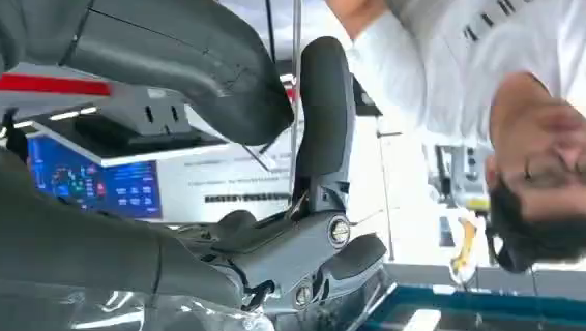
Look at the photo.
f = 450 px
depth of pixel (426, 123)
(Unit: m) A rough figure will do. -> That's 0.85 meters.
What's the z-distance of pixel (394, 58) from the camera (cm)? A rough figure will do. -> I'd estimate 83 centimeters.
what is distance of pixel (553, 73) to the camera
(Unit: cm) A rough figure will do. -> 81 centimeters, roughly.
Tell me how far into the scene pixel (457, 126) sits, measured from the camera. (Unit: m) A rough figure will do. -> 0.84 meters, roughly.
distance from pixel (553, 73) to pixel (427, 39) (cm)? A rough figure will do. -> Estimated: 24 centimeters.
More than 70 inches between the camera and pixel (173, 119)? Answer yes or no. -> no
